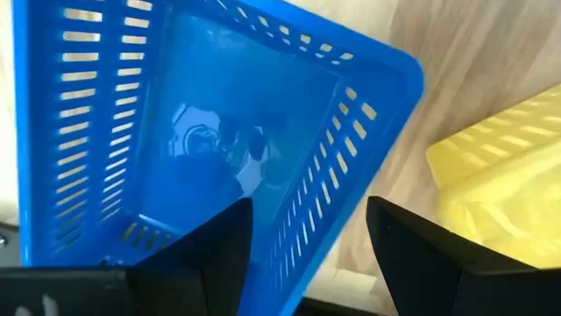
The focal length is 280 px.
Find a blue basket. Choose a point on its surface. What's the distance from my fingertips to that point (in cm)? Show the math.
Where the fingertips would meet: at (309, 210), depth ≈ 11.0 cm
Blue basket: at (207, 102), depth ≈ 14.1 cm
Forward = object depth - fingertip depth = 14.1 - 11.0 = 3.1 cm
Right of the fingertips ≈ -4.8 cm
Down from the fingertips ≈ -4.8 cm
Straight-line distance = √(forward² + right² + down²) = √(3.1² + (-4.8)² + (-4.8)²) = 7.5 cm
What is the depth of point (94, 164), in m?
0.130
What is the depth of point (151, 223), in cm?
17.5
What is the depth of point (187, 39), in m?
0.129
